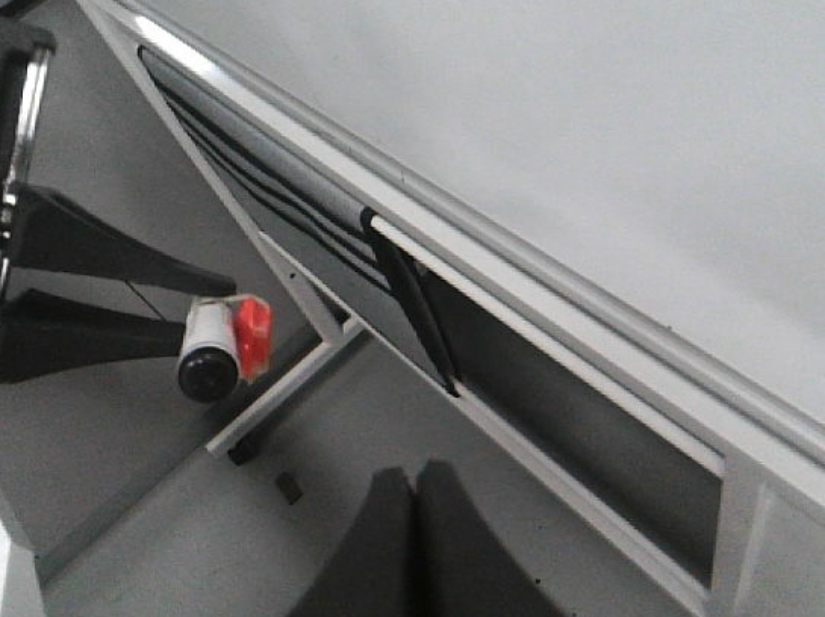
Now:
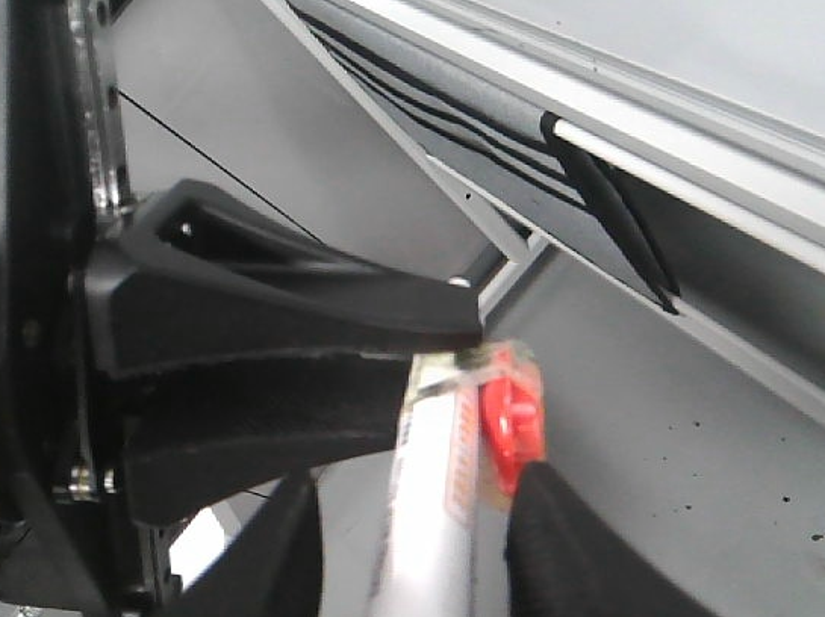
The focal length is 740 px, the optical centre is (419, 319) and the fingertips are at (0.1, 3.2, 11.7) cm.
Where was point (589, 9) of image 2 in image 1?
[400, 135]
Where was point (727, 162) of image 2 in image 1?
[505, 274]
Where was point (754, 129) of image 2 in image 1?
[524, 252]
